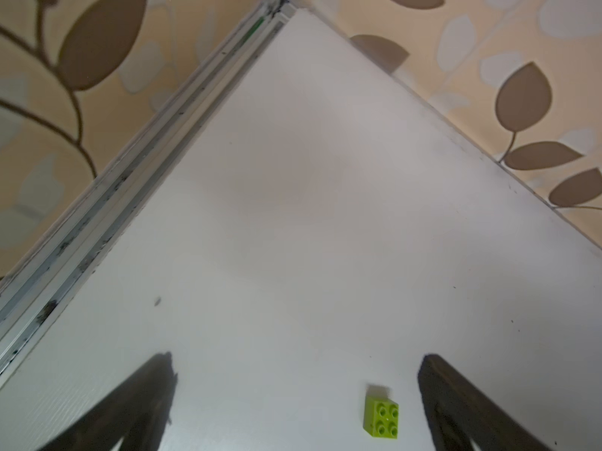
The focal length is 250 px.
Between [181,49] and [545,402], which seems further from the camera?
[545,402]

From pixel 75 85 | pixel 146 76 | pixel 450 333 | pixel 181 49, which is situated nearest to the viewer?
pixel 75 85

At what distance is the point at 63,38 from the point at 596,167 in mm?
729

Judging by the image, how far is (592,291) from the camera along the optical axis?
1.572 feet

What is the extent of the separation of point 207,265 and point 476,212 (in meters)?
0.431

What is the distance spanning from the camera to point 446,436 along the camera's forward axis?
81 mm

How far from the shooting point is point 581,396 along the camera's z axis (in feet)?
1.327

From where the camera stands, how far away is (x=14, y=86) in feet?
0.555

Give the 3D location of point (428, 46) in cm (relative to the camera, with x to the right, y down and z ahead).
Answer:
(20.7, -27.3, 41.0)

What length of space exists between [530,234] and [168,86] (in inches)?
24.90

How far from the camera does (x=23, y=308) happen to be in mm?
234

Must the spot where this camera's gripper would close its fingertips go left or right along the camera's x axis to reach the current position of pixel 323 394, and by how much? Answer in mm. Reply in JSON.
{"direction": "right", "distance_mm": 26}

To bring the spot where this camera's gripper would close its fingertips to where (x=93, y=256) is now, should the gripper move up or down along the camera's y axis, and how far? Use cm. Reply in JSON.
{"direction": "up", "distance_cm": 2.1}

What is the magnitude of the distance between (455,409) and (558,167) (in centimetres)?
59.5

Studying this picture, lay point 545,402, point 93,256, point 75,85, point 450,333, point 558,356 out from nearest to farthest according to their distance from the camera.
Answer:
point 75,85
point 93,256
point 450,333
point 545,402
point 558,356

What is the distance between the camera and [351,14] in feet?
1.390

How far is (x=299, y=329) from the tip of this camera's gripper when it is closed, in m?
0.202

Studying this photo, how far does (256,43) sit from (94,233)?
333mm

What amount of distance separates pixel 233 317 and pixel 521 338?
1.429 ft

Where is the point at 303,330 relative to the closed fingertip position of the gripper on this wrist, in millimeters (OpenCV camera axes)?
(4, 63, 193)

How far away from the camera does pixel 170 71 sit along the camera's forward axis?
12.51 inches

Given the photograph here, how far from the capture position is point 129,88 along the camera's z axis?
268 mm

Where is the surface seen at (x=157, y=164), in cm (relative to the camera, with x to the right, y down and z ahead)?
(-17.0, -6.7, 29.4)

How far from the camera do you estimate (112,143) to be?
28.9cm

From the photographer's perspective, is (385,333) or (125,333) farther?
(385,333)

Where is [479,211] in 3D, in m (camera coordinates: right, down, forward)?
(0.303, -0.022, 0.432)

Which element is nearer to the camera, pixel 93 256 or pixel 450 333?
pixel 93 256
